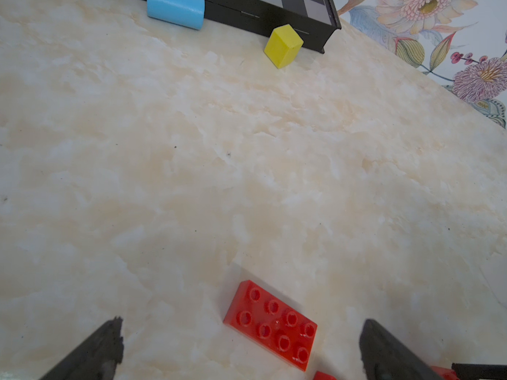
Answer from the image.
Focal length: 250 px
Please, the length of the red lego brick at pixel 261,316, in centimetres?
close to 6.7 centimetres
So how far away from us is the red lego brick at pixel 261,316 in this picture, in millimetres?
Roughly 176 millimetres from the viewpoint.
